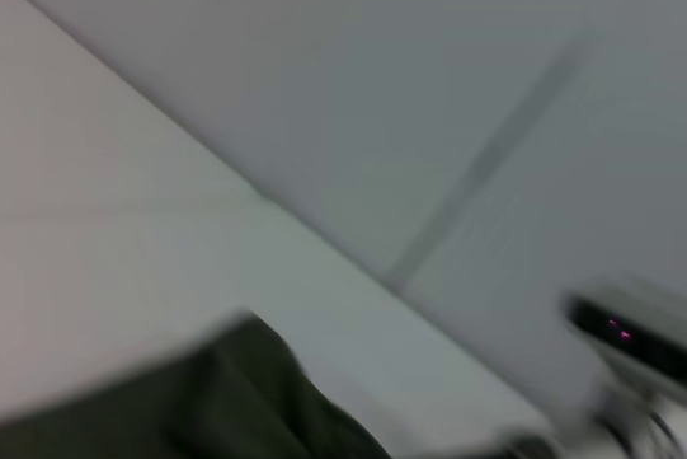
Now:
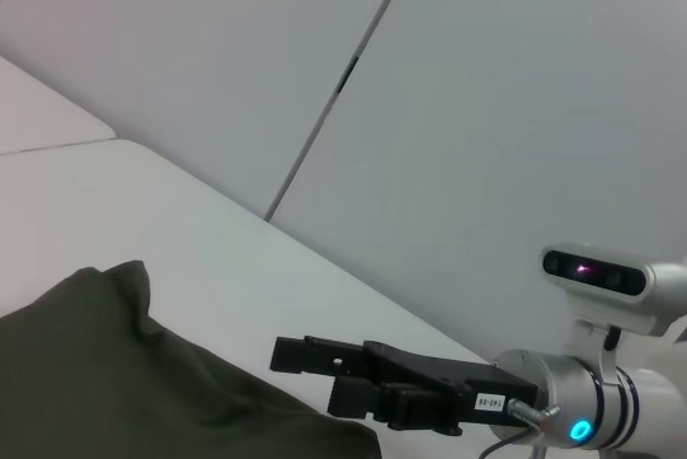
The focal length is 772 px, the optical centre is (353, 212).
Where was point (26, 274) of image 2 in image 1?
[173, 322]
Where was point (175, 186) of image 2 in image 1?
[306, 247]
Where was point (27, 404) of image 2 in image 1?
[171, 456]
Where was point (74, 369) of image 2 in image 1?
[214, 424]
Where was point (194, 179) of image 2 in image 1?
[323, 242]
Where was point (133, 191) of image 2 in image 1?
[269, 249]
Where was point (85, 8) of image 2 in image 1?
[242, 71]
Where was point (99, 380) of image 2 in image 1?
[236, 439]
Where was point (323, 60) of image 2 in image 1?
[463, 139]
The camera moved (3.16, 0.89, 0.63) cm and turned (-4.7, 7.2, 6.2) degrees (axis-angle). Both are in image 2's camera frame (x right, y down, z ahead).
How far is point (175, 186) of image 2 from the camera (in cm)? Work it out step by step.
Same point in image 1: (306, 247)
Lens distortion: small
Without the rotation = (306, 247) rotated by (4.7, -7.2, -6.2) degrees = (208, 194)
Shift in x = 208 − 175 = 33 px
Pixels from centre = 208 − 353 = -145 px
Depth = (focal length × move right − pixels from centre × move ahead) / shift = (772 × 3.16 − (-145) × 0.63) / 33 = (2439.52 − (-91.35)) / 33 = 2530.87 / 33 = 76.7 cm
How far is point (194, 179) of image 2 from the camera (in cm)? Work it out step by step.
Same point in image 1: (323, 242)
Lens distortion: small
Without the rotation = (323, 242) rotated by (4.7, -7.2, -6.2) degrees = (225, 187)
Shift in x = 225 − 194 = 31 px
Pixels from centre = 225 − 353 = -128 px
Depth = (focal length × move right − pixels from centre × move ahead) / shift = (772 × 3.16 − (-128) × 0.63) / 31 = (2439.52 − (-80.64)) / 31 = 2520.16 / 31 = 81.3 cm
